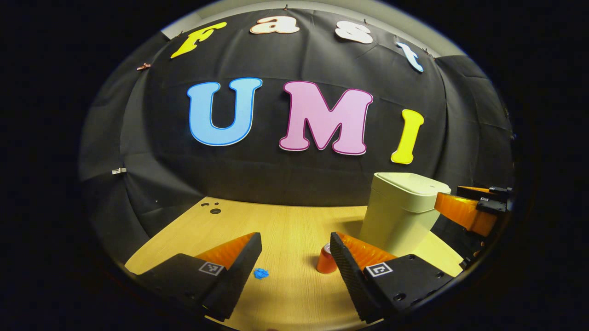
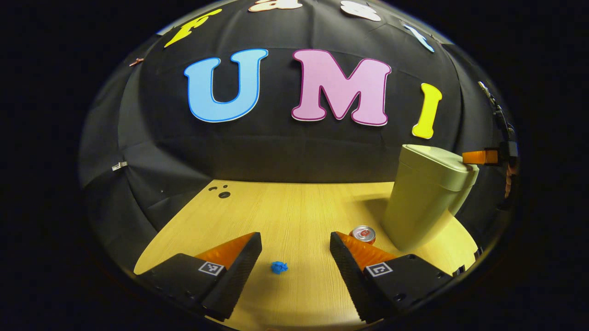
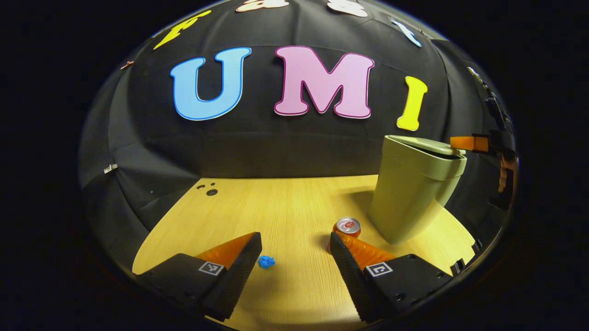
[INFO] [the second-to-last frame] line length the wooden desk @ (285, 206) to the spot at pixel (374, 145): 44.6 centimeters
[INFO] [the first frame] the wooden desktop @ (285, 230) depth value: 52.4 centimeters
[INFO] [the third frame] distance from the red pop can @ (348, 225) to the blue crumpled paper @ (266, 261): 20.9 centimeters
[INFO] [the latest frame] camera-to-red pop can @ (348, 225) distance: 27.6 centimeters
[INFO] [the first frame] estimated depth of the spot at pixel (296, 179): 64.4 centimeters
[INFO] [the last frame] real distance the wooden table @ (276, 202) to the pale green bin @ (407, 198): 41.7 centimeters
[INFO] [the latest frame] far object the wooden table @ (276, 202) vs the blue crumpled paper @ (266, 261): the wooden table
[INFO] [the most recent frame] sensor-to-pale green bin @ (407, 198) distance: 25.4 centimeters
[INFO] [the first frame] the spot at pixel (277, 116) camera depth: 53.5 centimeters
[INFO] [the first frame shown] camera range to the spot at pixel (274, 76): 47.1 centimeters
